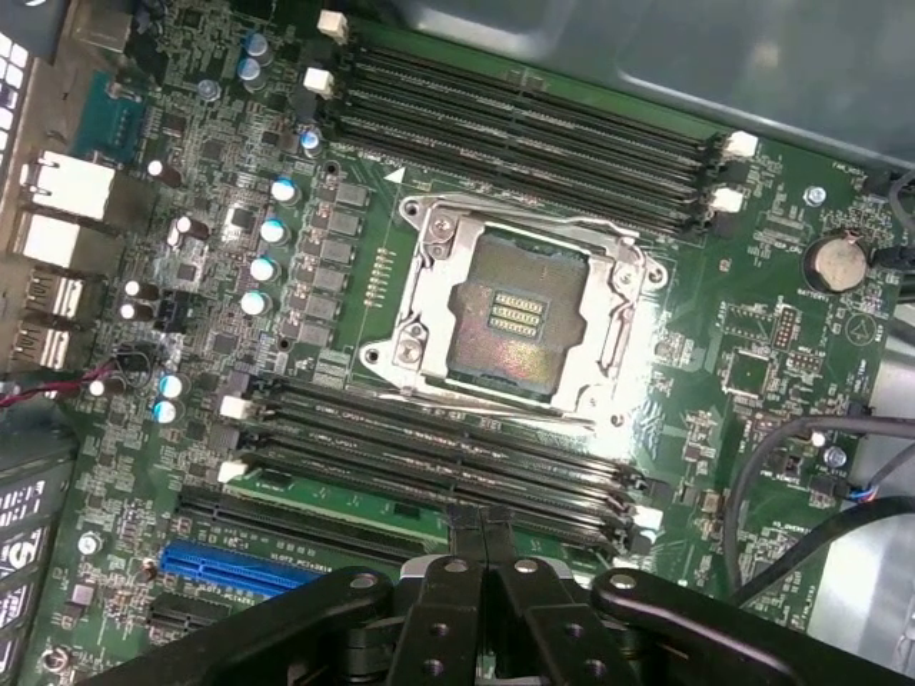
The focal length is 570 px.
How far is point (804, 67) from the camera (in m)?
0.173
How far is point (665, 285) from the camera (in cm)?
21.2
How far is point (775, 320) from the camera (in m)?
0.215
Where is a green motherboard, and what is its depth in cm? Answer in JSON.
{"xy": [738, 349], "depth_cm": 21.4}
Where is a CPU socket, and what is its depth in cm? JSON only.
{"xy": [519, 300], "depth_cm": 20.8}
